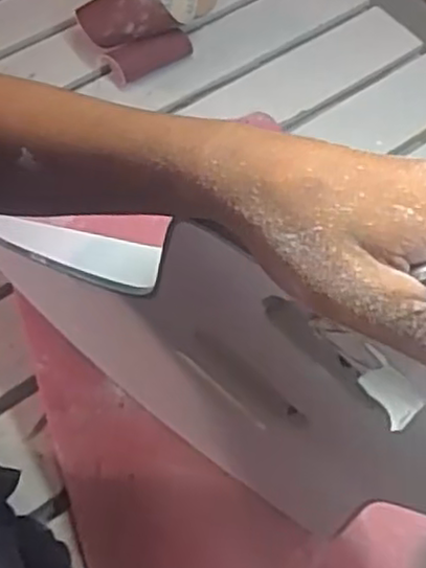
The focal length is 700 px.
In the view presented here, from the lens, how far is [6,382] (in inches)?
27.57

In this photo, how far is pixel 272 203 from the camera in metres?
0.267

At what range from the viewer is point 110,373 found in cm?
68.5

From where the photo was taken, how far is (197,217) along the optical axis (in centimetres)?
31.8

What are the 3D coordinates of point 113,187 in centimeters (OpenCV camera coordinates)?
(-4.7, -4.6, 33.1)

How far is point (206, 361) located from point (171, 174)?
20.1 cm

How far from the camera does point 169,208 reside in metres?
0.325

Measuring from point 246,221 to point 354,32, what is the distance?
713mm

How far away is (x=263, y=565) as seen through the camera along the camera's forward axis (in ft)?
2.051

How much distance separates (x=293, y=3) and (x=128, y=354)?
53.3 centimetres

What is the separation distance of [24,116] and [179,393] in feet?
1.247

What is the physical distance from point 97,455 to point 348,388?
35.6 centimetres

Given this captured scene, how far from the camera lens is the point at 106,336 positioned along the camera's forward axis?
27.35 inches

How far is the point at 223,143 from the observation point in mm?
285

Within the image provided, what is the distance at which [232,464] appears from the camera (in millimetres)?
656

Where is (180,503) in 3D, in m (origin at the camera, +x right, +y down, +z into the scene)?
(-0.028, 0.178, 0.649)

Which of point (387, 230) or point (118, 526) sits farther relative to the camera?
point (118, 526)

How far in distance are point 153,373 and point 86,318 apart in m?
0.086

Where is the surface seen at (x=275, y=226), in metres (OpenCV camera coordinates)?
(0.024, -0.022, 0.266)
